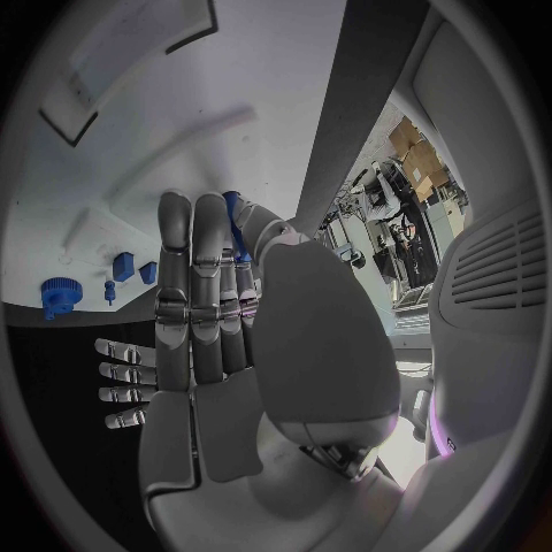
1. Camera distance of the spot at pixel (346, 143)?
Approximately 126 mm.
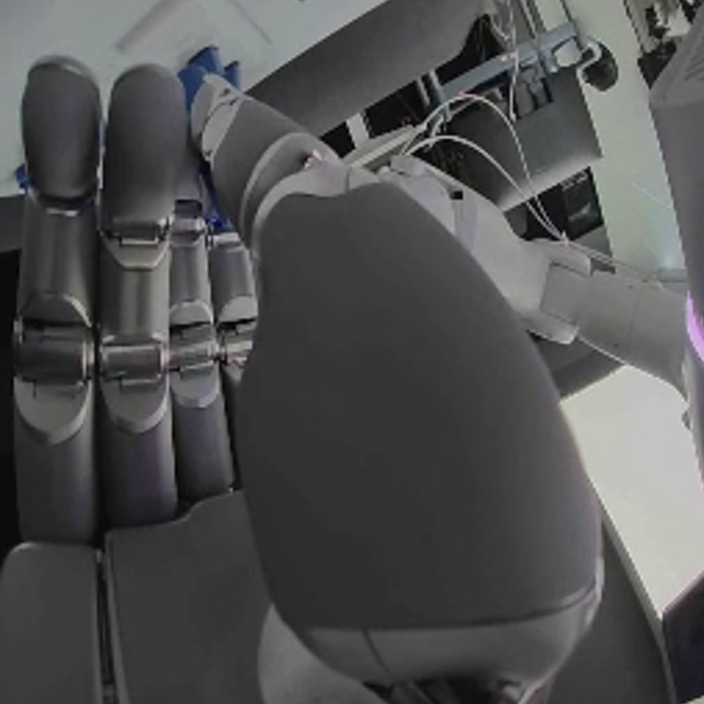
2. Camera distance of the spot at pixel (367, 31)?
Approximately 322 mm.
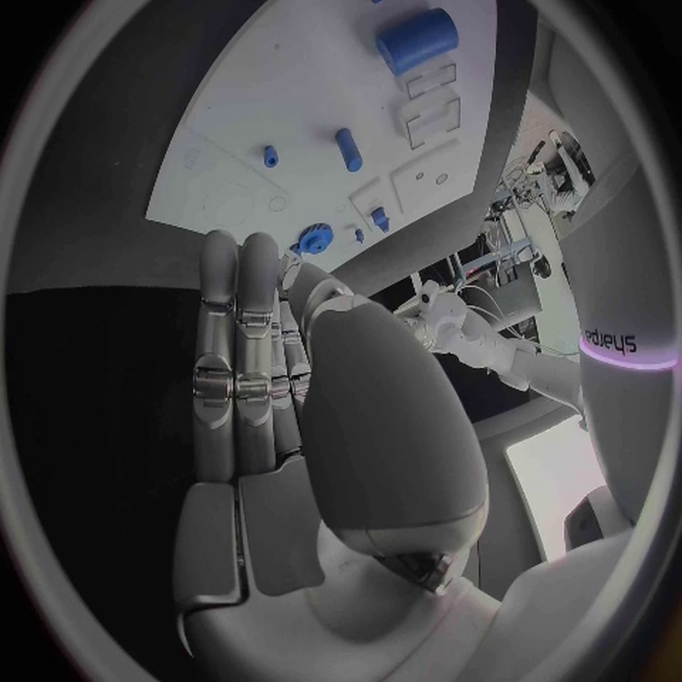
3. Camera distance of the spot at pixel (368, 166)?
Approximately 207 mm.
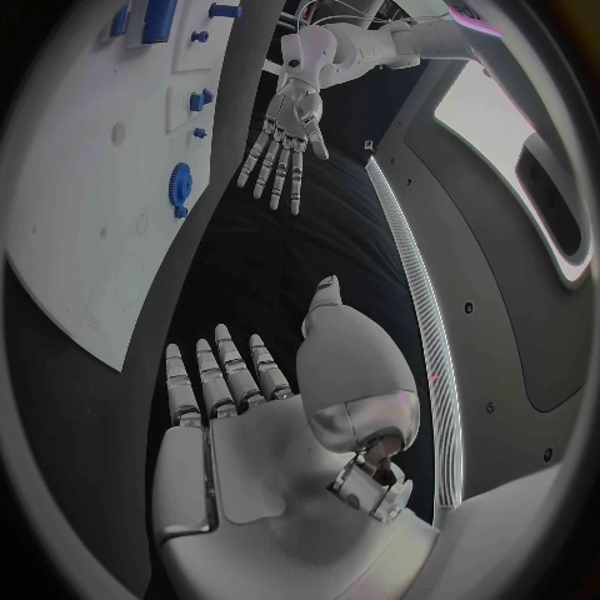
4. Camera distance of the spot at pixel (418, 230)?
Approximately 1392 mm.
